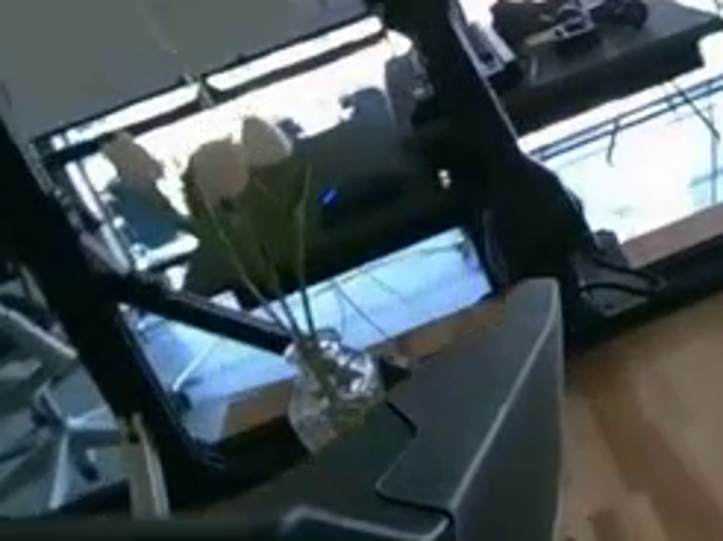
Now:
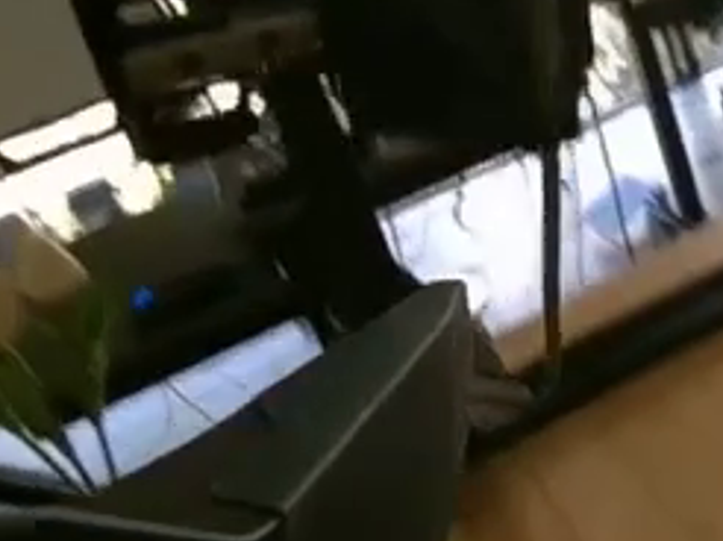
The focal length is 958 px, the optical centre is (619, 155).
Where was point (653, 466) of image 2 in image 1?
out of view
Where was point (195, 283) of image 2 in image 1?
[372, 188]
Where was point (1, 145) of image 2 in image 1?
[211, 78]
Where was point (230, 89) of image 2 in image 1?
moved
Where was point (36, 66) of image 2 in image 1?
[240, 4]
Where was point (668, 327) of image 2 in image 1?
out of view
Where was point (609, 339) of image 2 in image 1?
out of view
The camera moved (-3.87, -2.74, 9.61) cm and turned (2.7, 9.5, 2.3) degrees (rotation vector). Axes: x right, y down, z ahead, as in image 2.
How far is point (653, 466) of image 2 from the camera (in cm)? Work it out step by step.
Match in image 1: out of view, so can't triangulate
Depth by eye ≈ 69.7 cm
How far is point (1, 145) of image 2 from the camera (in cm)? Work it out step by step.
Match in image 1: (211, 78)
Lens distortion: too large to triangulate
Depth by eye ≈ 286.5 cm
